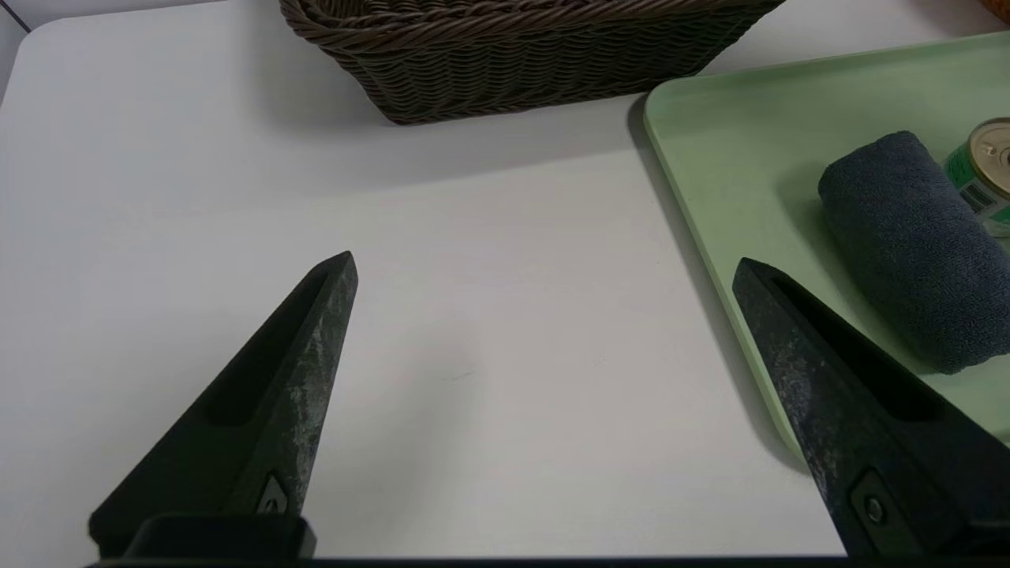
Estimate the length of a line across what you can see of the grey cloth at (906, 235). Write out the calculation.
Physical size ≈ 12.2 cm
Edges: (844, 157), (1000, 354)
Size in pixels = √((1000 − 844)² + (354 − 157)²) = 251 px
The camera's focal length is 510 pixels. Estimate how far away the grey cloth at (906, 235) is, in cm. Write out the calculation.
Distance = focal length × physical size / size in pixels = 510 × 12.2 / 251 = 24.8 cm
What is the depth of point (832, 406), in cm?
8.6
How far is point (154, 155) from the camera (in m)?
0.333
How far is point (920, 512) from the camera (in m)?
0.068
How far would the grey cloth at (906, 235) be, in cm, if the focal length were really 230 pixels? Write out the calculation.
Distance = focal length × physical size / size in pixels = 230 × 12.2 / 251 = 11.2 cm
